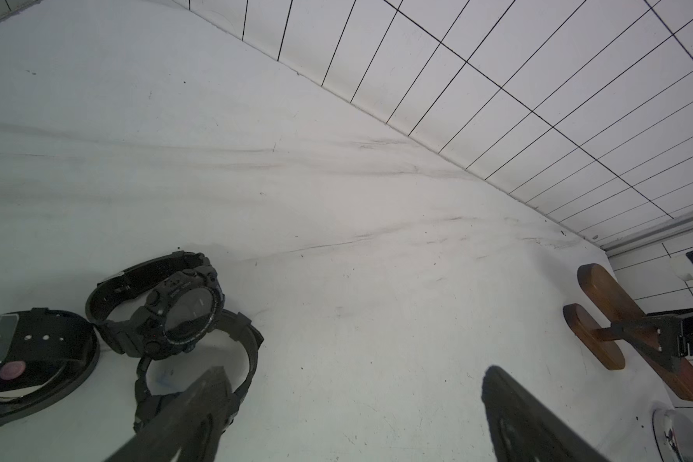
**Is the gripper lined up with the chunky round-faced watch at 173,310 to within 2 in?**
no

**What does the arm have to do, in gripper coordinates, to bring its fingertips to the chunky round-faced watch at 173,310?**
left 4.2 in, then down 1.0 in, then forward 2.3 in

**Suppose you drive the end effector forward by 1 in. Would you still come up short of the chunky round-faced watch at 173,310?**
yes

